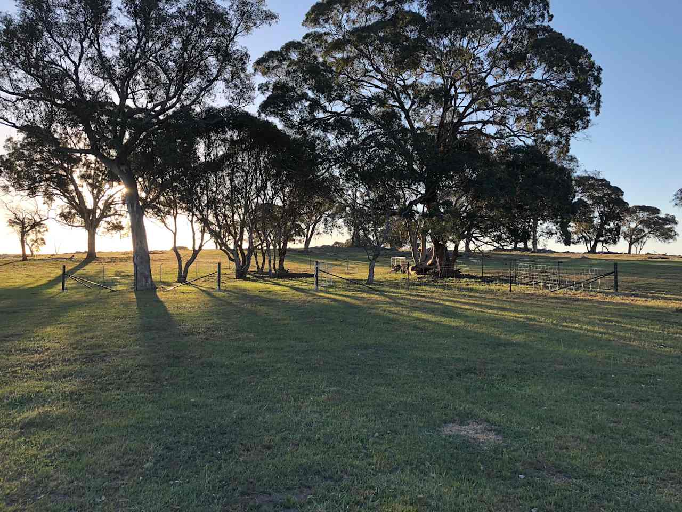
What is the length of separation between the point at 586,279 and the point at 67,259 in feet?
154

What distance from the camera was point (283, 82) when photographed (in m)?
27.1

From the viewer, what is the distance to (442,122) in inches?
1140

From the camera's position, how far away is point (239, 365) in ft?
26.1

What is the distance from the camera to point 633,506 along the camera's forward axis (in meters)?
3.62

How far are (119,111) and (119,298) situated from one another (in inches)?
346

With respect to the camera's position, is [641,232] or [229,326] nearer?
[229,326]

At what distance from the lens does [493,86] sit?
2708 cm

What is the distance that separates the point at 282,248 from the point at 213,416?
29.4 m

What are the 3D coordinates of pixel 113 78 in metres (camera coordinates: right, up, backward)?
(-10.72, 8.38, -21.28)

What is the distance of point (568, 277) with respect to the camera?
2531cm

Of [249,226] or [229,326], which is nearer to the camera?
[229,326]

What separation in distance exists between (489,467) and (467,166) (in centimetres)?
2271

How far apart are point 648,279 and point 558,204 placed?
7072mm

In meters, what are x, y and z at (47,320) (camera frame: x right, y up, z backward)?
(-8.45, -1.86, -12.99)

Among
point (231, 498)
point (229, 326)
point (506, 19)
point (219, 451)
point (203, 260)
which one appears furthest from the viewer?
point (203, 260)

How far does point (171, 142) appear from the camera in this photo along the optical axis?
70.4 ft

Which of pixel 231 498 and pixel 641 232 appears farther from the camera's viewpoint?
pixel 641 232

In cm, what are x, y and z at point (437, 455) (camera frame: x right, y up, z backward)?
(96, -198, -448)

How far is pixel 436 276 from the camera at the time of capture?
95.5 ft

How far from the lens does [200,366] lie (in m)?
7.91

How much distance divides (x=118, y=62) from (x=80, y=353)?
17.3 m

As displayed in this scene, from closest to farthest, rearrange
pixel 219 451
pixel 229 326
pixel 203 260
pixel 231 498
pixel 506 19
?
pixel 231 498, pixel 219 451, pixel 229 326, pixel 506 19, pixel 203 260
